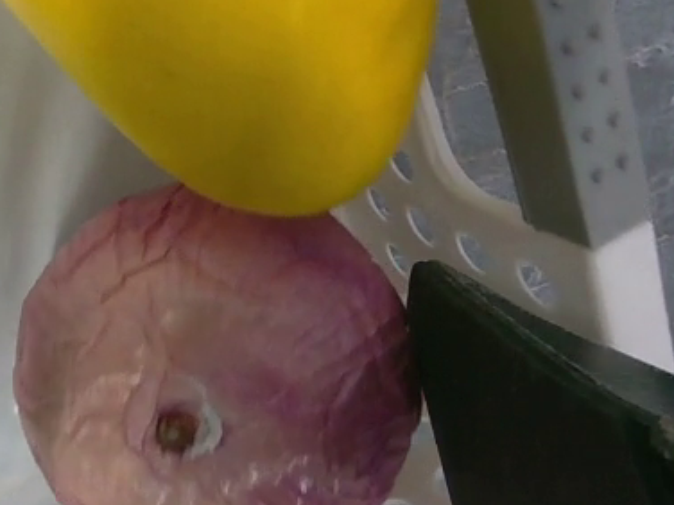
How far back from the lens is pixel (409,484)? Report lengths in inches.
6.2 inches
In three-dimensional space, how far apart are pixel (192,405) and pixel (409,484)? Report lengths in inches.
2.2 inches
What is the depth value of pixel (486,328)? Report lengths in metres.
0.118 metres
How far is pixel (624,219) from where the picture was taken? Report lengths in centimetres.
11.6 centimetres
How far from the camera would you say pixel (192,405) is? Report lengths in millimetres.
120 millimetres
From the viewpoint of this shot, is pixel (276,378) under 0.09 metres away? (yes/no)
no
